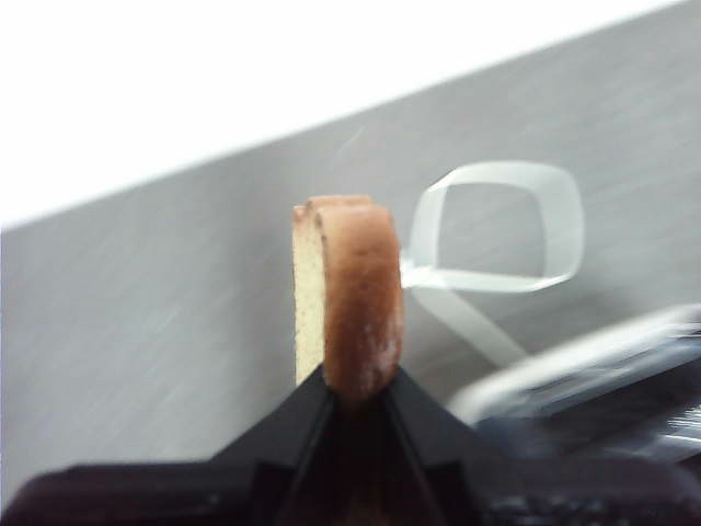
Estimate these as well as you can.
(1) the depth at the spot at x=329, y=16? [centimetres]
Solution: roughly 56.4 centimetres
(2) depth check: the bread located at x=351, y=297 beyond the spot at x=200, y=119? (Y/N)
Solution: N
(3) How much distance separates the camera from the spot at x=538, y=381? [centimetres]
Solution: roughly 33.6 centimetres
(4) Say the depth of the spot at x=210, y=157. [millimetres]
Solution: roughly 669 millimetres
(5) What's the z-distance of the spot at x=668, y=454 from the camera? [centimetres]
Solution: roughly 34.5 centimetres
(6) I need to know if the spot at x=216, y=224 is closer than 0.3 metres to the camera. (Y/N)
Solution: N
